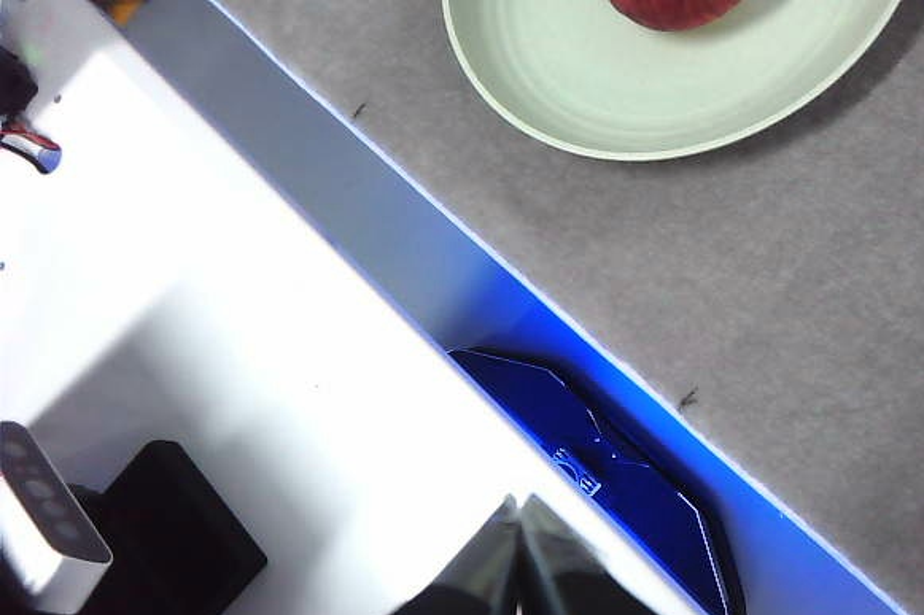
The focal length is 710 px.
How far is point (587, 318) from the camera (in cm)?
31.5
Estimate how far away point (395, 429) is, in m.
0.34
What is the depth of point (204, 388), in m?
0.38
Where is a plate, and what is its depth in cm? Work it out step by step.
Location: (592, 83)
Opposite edges: (471, 80), (835, 80)
Apparent size = 835 − 471 = 364 px
Physical size ≈ 15.2 cm
Depth = focal length × physical size / apparent size = 710 × 15.2 / 364 = 29.6 cm
